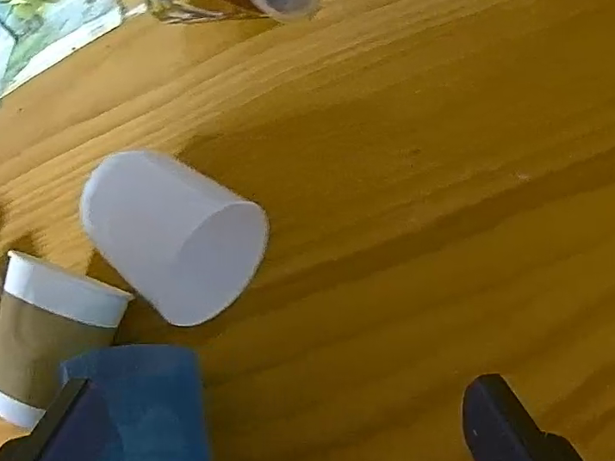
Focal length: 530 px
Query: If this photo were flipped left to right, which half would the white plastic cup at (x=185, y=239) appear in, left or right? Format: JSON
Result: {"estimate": "right"}
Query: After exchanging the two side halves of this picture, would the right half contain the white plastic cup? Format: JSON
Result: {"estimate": "yes"}
